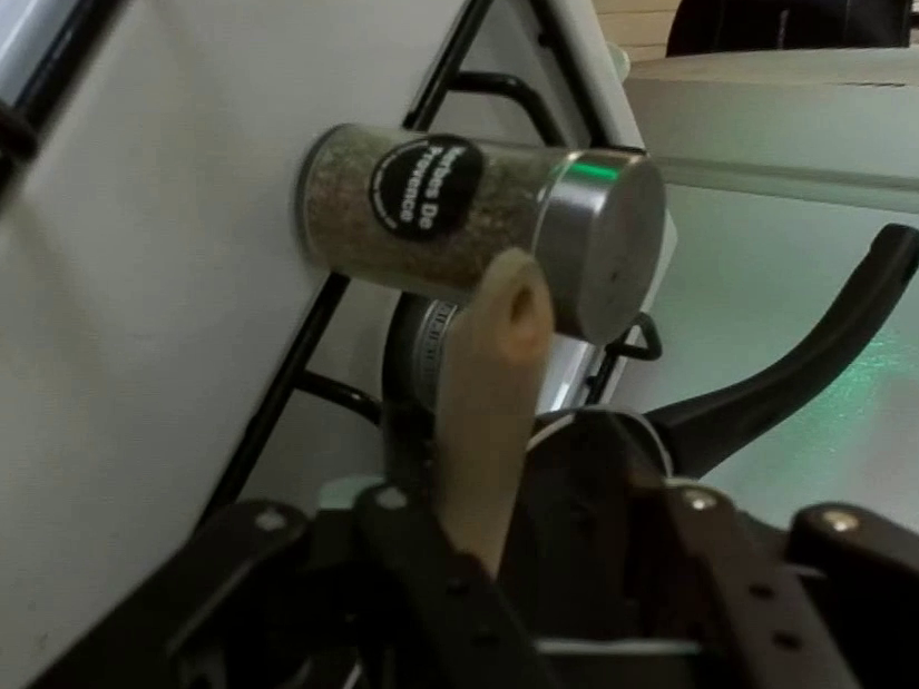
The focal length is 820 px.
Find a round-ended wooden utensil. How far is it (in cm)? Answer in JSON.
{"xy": [494, 415], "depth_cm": 15.1}
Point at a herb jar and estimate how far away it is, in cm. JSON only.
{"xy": [350, 208], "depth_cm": 21.5}
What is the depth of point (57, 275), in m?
0.181
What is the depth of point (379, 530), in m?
0.118
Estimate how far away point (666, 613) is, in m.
0.113
